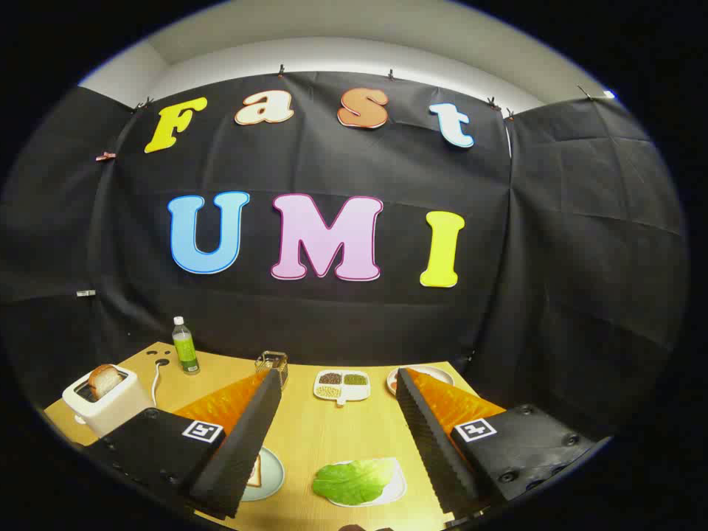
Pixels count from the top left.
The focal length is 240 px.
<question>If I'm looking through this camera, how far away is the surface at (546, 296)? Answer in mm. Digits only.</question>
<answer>750</answer>
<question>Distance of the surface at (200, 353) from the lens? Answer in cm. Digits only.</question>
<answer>72.5</answer>
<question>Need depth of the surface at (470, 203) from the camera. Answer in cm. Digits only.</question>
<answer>86.5</answer>
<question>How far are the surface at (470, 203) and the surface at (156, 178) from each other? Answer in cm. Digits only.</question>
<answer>129.7</answer>
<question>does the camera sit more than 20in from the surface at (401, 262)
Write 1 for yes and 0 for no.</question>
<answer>1</answer>
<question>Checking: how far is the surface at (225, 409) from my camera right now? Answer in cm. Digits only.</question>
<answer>8.1</answer>
